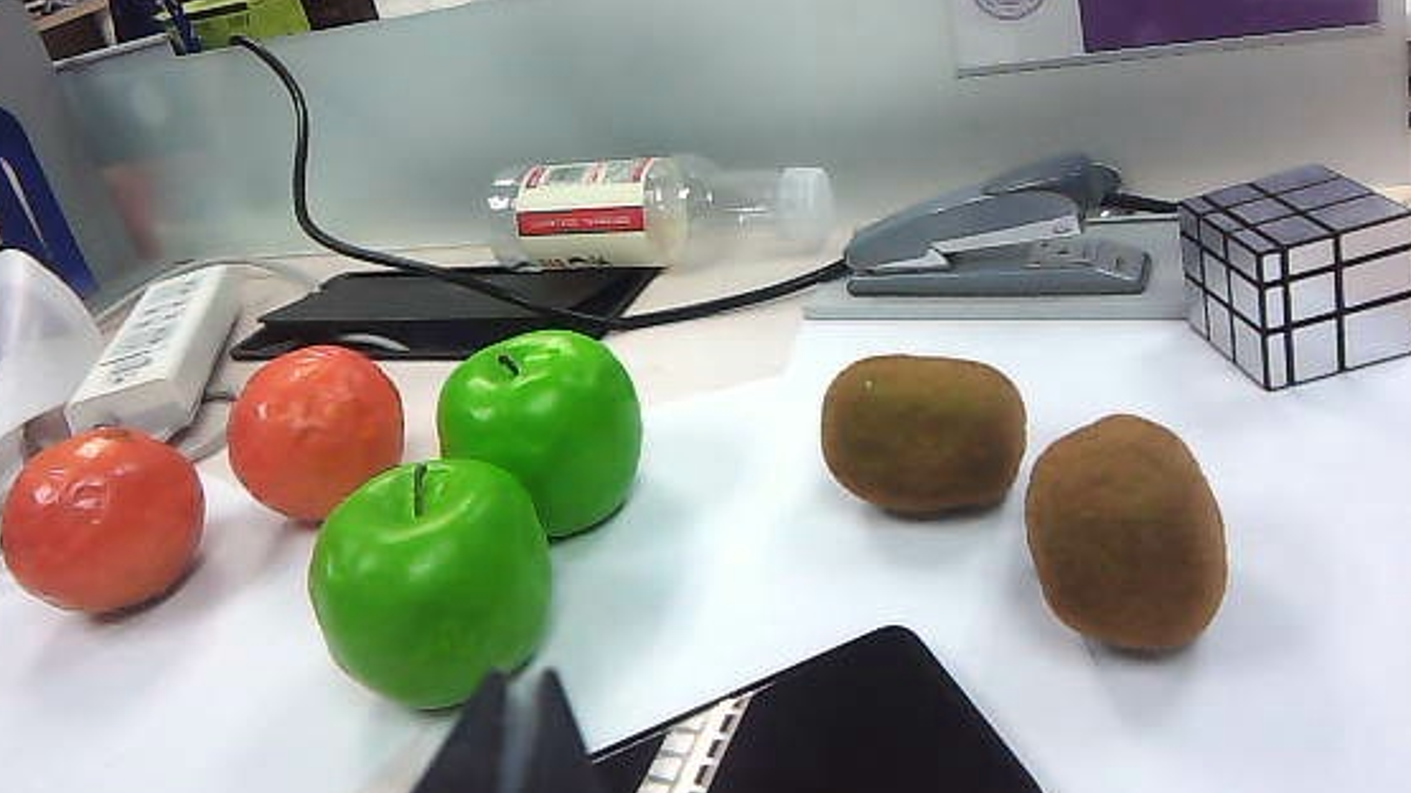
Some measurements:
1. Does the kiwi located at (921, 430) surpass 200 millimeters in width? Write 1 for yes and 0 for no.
0
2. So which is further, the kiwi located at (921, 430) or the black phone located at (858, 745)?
kiwi
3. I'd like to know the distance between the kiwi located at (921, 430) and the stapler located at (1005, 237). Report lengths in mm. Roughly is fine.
168
